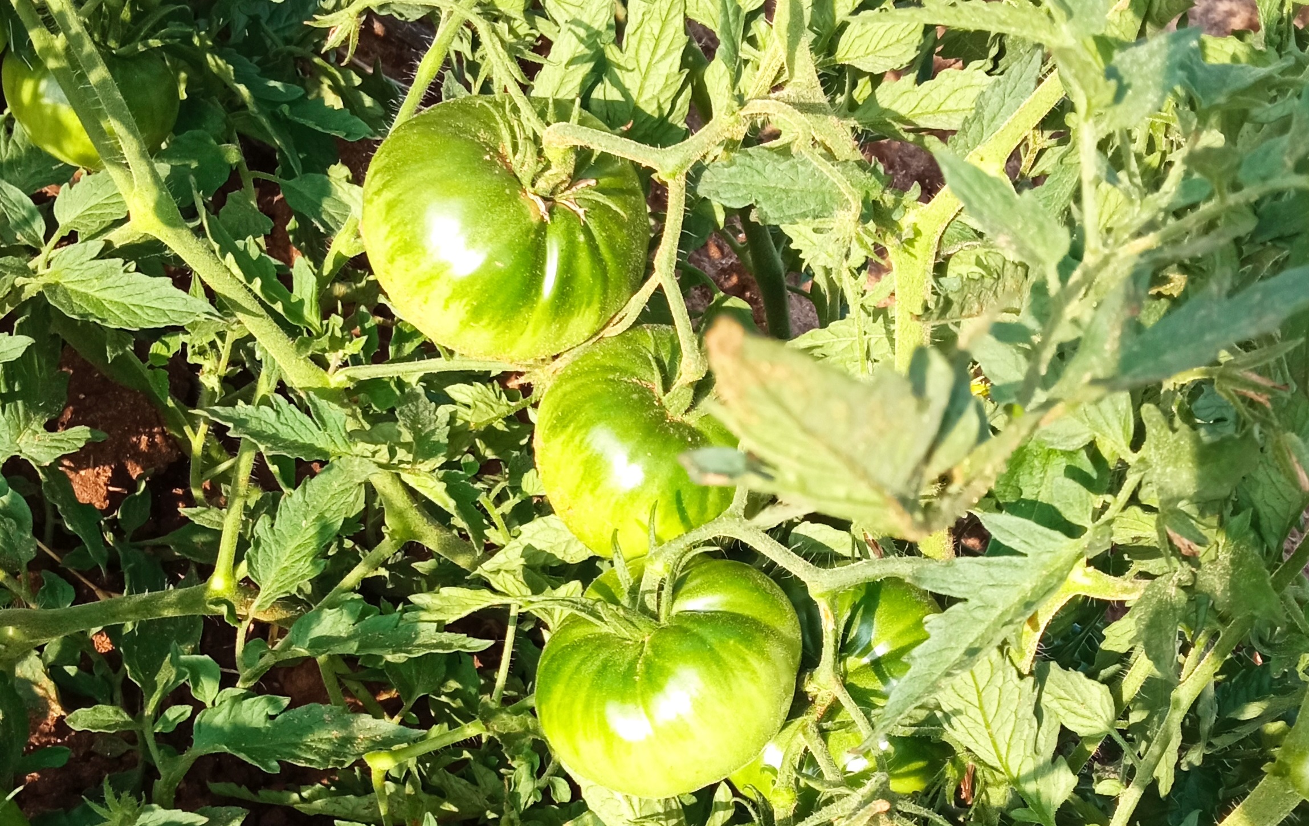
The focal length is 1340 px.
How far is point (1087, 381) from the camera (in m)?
0.25
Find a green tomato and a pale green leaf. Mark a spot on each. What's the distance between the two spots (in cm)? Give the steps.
Green tomato: at (499, 236), depth ≈ 41.3 cm
Pale green leaf: at (985, 602), depth ≈ 30.6 cm
Difference in the image plane ≈ 15.7 cm
Depth difference = 41.3 − 30.6 = 10.7 cm
Straight-line distance = √(difference in the image plane² + depth difference²) = √(15.7² + 10.7²) = 19.0 cm
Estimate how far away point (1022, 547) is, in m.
0.32
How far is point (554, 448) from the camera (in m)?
0.43
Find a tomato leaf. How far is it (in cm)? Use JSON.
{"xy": [292, 733], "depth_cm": 44.2}
